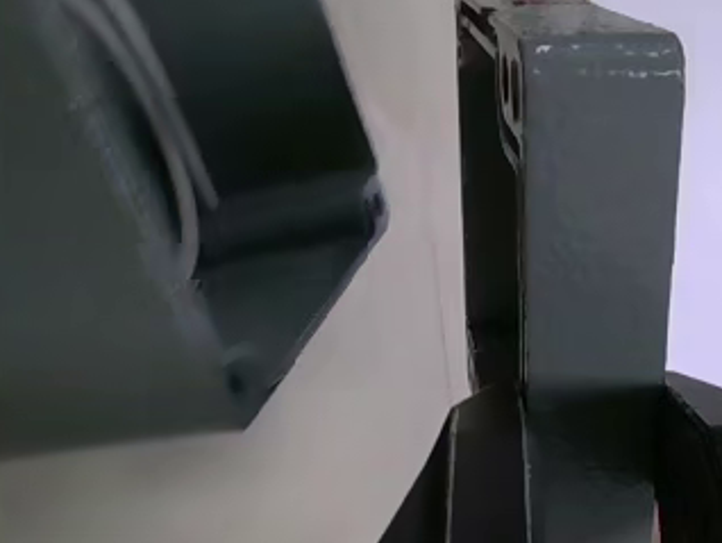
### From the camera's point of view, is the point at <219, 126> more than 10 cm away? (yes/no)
Yes.

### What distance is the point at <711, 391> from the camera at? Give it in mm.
About 86 mm.

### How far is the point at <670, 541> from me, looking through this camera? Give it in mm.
About 82 mm.

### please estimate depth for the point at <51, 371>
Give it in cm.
About 11.0 cm.

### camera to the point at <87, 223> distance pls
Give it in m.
About 0.098 m.

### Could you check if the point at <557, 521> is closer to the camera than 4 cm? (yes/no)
No.

